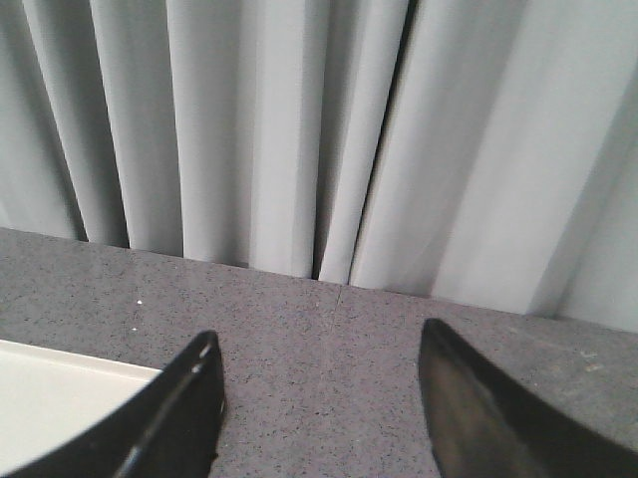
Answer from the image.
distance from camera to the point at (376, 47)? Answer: 0.498 m
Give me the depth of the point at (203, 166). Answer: 0.623 m
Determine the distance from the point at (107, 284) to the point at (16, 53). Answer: 0.302 m
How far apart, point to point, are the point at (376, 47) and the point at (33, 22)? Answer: 0.386 m
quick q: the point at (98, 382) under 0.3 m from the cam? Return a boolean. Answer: false
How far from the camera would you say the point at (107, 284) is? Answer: 0.639 m
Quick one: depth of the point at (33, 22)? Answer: 0.556 m
